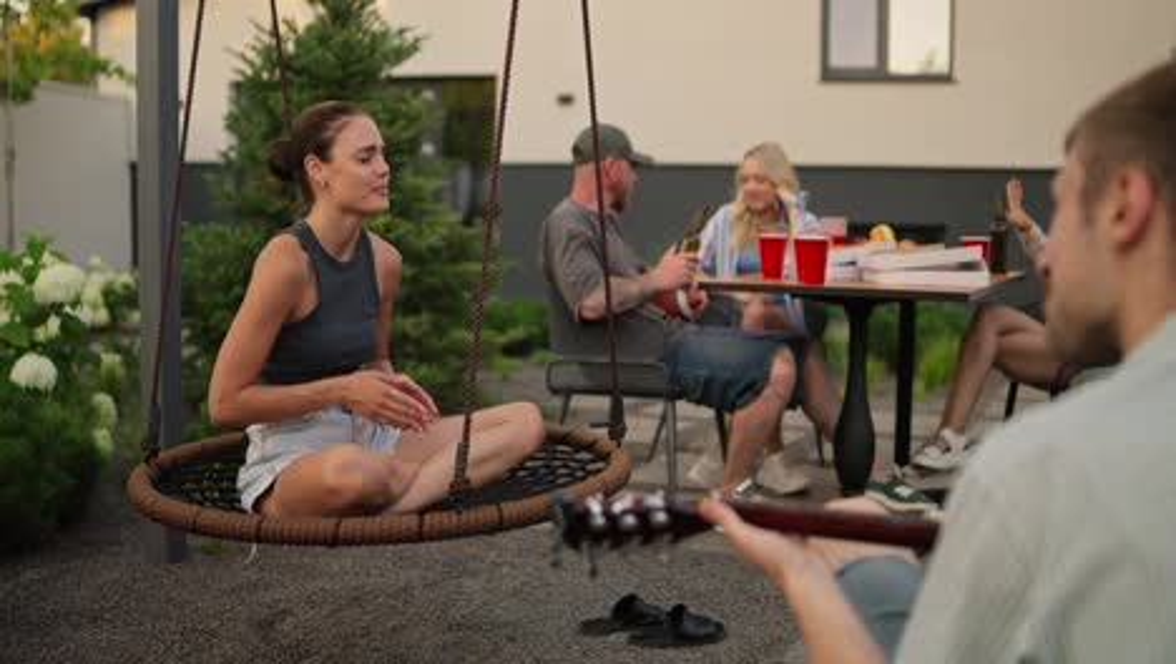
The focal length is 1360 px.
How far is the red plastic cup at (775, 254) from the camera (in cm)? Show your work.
Edge pixels: (773, 233), (771, 279)
Real span ≈ 15.9 cm
Apparent span = √((773 − 771)² + (279 − 233)²) = 46 px
Depth = focal length × real span ÷ apparent span = 1360 × 15.9 ÷ 46 = 470.1 cm
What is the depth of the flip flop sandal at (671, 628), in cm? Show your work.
Edge pixels: (630, 634), (726, 633)
Real span ≈ 25.5 cm
Apparent span = √((726 − 630)² + (634 − 633)²) = 96 px
Depth = focal length × real span ÷ apparent span = 1360 × 25.5 ÷ 96 = 361.2 cm
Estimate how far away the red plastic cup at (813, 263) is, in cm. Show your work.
Edge pixels: (811, 236), (811, 285)
Real span ≈ 16.3 cm
Apparent span = 285 − 236 = 49 px
Depth = focal length × real span ÷ apparent span = 1360 × 16.3 ÷ 49 = 452.4 cm
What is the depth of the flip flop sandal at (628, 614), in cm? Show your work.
Edge pixels: (580, 623), (666, 613)
Real span ≈ 23.7 cm
Apparent span = √((666 − 580)² + (623 − 613)²) = 87 px
Depth = focal length × real span ÷ apparent span = 1360 × 23.7 ÷ 87 = 370.5 cm
